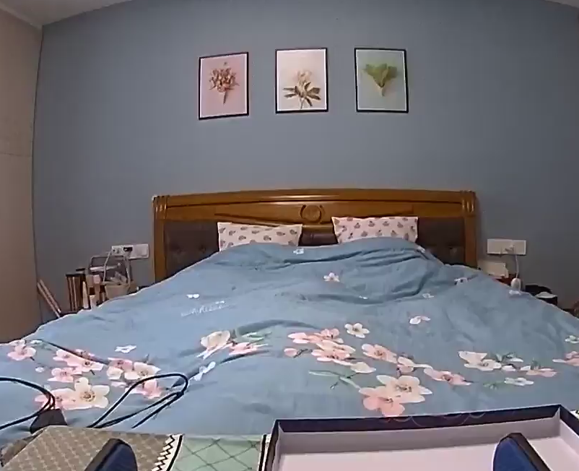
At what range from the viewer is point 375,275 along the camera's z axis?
185.6 cm

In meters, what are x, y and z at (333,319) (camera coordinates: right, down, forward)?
(0.109, 0.206, 1.080)

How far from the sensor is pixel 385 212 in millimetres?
2340

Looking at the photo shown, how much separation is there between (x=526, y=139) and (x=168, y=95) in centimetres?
213.6

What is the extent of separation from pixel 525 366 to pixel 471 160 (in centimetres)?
179.0

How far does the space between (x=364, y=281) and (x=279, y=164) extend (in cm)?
97.5

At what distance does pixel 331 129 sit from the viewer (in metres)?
2.46

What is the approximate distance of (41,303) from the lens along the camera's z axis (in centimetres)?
263.1

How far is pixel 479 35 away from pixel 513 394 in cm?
241.5

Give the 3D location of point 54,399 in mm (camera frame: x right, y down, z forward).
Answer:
(-437, 279, 694)

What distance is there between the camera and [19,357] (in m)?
0.90

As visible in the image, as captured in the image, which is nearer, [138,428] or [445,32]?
[138,428]

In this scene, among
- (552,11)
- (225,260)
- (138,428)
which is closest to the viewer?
(138,428)

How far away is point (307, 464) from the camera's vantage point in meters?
0.35

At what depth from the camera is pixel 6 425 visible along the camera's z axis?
57.9 centimetres

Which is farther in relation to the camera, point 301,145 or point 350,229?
point 301,145

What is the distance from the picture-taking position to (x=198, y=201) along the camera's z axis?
247.9cm

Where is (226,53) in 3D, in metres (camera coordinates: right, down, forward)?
(-0.382, -1.100, 2.504)

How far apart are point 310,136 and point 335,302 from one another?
4.463ft

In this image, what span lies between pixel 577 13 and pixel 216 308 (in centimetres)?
296.1

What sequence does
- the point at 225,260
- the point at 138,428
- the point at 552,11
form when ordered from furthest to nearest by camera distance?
the point at 552,11
the point at 225,260
the point at 138,428

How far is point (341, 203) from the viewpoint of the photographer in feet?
7.83

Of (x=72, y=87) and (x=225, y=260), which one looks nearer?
(x=225, y=260)
